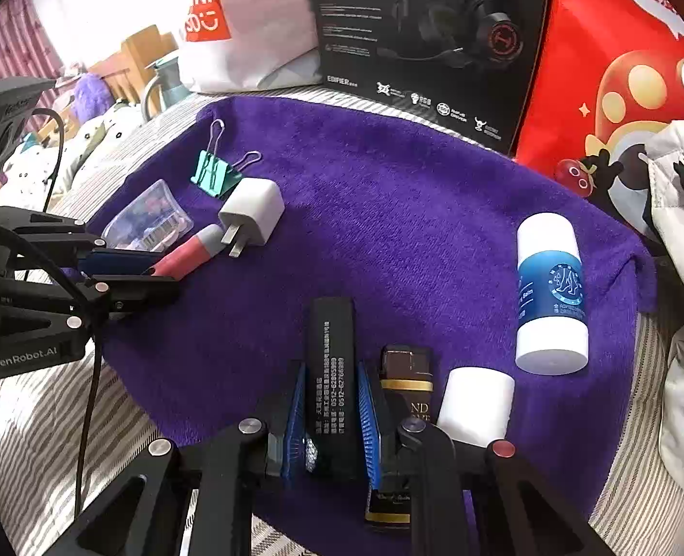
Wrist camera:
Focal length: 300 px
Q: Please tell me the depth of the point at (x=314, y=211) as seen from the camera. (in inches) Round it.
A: 7 in
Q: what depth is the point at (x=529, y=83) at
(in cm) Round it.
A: 15 cm
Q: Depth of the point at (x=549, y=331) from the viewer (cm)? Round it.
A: 10 cm
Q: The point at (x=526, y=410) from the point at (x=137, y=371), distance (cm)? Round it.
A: 20 cm
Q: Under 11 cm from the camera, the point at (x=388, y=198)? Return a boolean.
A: false
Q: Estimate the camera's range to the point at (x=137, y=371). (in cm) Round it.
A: 13 cm
